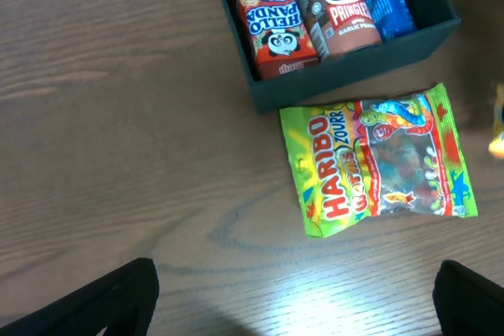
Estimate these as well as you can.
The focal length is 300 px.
Give me the side offset to the red snack packet near (x=284, y=51), measured from the fingertips. Roughly is fine.

1 cm to the left.

Along the gripper's forward direction, how far do the fingertips have left to the red snack packet near (x=284, y=51)? Roughly is fine.

25 cm.

Going 40 cm along the direction the fingers point: short of the Haribo bag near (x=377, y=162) still?

No.

To aim the TCP right at the red snack packet near (x=284, y=51), is that up or down in the image?

Up.

left shift needed to align gripper with the Haribo bag?

No.

